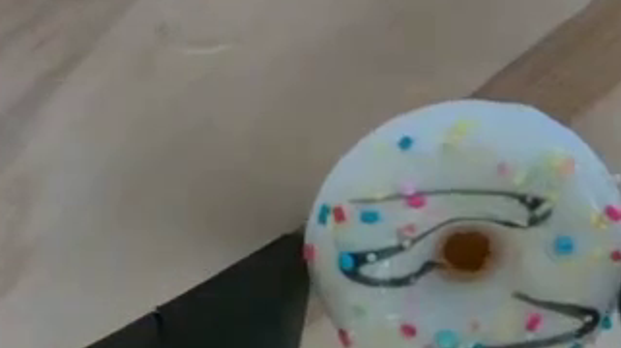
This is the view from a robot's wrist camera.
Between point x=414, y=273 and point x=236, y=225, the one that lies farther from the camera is point x=236, y=225.
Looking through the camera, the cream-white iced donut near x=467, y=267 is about nine centimetres away.
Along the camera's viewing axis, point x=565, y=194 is nine centimetres out.
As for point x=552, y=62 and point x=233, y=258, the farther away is point x=233, y=258.
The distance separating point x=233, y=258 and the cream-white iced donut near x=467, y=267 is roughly five centimetres.
